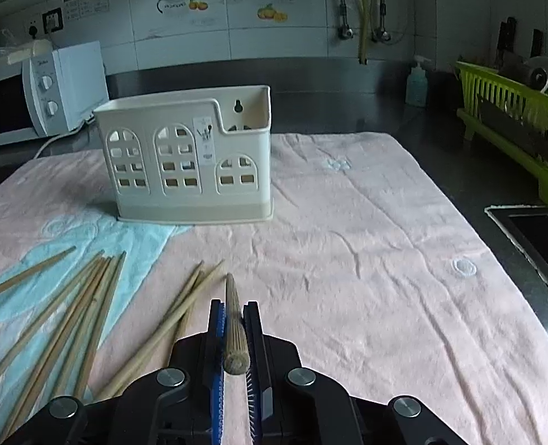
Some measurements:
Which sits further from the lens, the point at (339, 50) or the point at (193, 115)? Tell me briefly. Looks like the point at (339, 50).
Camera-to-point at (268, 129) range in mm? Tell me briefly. 345 mm.
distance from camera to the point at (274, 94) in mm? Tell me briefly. The camera is 1094 mm from the point at (274, 94).
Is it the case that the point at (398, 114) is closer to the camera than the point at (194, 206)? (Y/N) N.
